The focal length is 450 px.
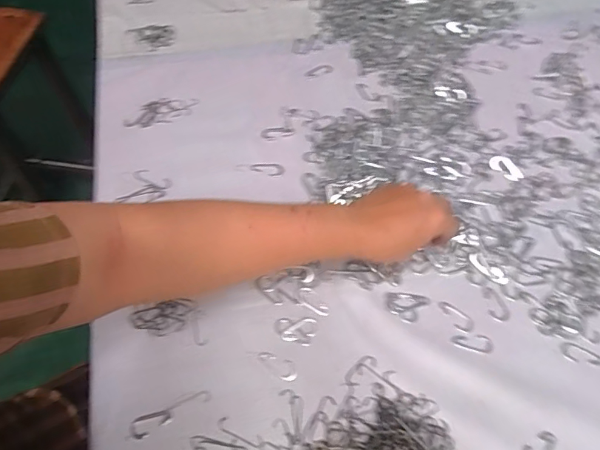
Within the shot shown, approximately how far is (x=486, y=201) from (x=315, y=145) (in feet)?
0.688

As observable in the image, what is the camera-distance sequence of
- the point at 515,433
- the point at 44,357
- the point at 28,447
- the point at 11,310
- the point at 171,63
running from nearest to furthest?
1. the point at 11,310
2. the point at 515,433
3. the point at 28,447
4. the point at 44,357
5. the point at 171,63

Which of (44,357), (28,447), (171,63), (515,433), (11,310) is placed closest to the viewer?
(11,310)

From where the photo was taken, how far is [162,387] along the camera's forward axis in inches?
15.81

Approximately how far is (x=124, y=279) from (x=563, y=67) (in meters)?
0.649

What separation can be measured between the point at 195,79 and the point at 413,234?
37.3 centimetres

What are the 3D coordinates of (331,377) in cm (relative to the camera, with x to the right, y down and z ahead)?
(2.9, 14.3, 41.8)

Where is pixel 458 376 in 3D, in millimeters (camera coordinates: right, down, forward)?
(149, 143, 426)

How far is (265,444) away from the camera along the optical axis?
0.386m

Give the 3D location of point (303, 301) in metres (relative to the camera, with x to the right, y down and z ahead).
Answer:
(0.003, 0.078, 0.454)

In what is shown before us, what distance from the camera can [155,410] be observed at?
391mm

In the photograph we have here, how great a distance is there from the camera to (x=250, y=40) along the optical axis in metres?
0.648

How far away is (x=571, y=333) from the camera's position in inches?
17.89

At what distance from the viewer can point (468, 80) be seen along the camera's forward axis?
0.623 meters

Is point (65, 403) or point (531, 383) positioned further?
point (65, 403)

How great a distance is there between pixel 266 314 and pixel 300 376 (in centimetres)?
6.9

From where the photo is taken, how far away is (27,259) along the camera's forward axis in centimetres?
23.6

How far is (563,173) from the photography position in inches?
21.89

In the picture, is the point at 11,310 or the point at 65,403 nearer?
the point at 11,310

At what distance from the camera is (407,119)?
1.915 ft

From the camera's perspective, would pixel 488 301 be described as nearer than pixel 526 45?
Yes

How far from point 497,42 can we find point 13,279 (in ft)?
2.248

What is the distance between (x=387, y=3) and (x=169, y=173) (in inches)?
16.42
